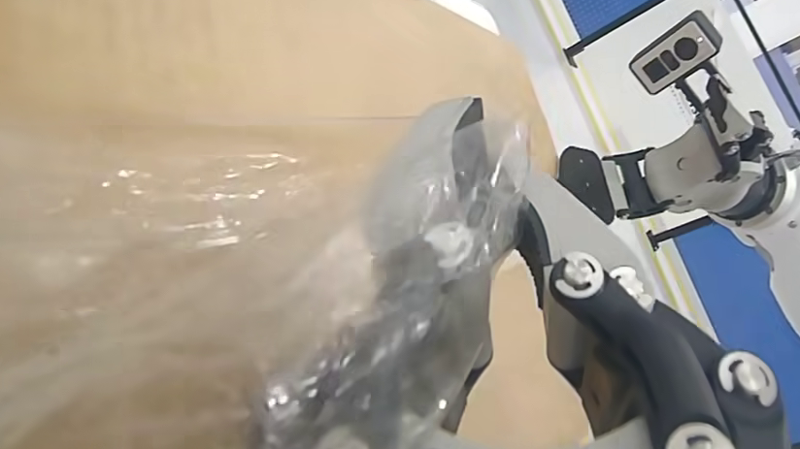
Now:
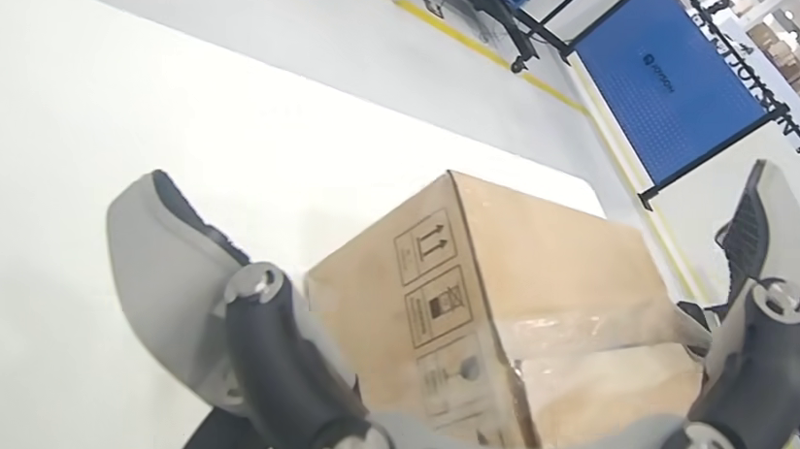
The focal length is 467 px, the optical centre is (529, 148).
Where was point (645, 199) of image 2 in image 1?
[570, 54]
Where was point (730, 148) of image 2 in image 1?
[663, 3]
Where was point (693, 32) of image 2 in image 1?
out of view
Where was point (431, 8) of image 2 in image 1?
out of view
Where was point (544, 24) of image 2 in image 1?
out of view
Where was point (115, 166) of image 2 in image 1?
out of view
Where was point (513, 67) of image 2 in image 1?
out of view
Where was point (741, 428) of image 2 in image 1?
on the gripper
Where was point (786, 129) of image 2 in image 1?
out of view
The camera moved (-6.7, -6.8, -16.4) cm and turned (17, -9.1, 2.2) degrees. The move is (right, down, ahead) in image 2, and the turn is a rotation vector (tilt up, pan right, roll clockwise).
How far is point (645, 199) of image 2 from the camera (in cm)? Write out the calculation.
Same point in image 1: (570, 54)
Lens distortion: small
Without the rotation = (570, 54) rotated by (-17, 9.1, -2.2) degrees = (645, 191)
Parallax in y = 191 − 199 = -8 px, too small to triangulate
Estimated depth ≈ 337.9 cm
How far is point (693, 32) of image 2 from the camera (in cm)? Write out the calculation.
Same point in image 1: out of view, so can't triangulate
Estimated depth ≈ 344.6 cm
